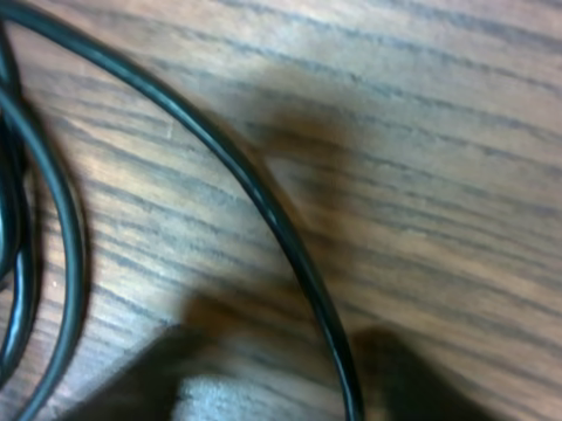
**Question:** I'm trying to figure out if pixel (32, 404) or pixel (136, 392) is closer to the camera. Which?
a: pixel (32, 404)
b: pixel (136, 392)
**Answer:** b

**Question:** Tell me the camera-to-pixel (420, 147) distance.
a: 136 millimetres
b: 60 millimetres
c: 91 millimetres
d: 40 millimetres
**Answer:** c

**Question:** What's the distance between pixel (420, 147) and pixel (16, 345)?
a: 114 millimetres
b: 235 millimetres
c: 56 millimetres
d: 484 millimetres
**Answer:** a

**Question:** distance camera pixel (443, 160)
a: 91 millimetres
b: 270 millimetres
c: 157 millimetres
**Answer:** a

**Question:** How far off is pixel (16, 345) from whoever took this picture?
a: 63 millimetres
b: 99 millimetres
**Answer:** b

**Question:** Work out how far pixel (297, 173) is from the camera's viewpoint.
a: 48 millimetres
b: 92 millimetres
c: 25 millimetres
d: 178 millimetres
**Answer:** b

